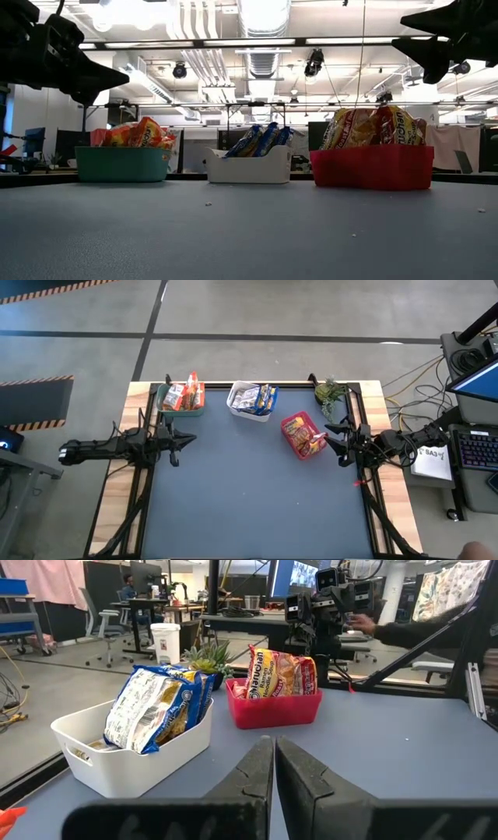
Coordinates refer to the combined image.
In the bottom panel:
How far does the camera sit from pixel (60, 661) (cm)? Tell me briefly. Maybe 388.7 centimeters.
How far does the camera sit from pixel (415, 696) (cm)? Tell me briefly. Maybe 69.8 centimeters.
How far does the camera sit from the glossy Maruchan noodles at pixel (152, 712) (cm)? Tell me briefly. Maybe 33.4 centimeters.
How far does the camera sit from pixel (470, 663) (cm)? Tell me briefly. Maybe 64.0 centimeters.
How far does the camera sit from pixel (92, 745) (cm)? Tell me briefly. Maybe 35.3 centimeters.
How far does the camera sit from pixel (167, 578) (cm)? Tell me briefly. Maybe 456.3 centimeters.
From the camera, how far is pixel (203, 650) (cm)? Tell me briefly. About 69.7 centimeters from the camera.
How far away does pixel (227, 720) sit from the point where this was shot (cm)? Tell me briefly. Around 52.6 centimeters.
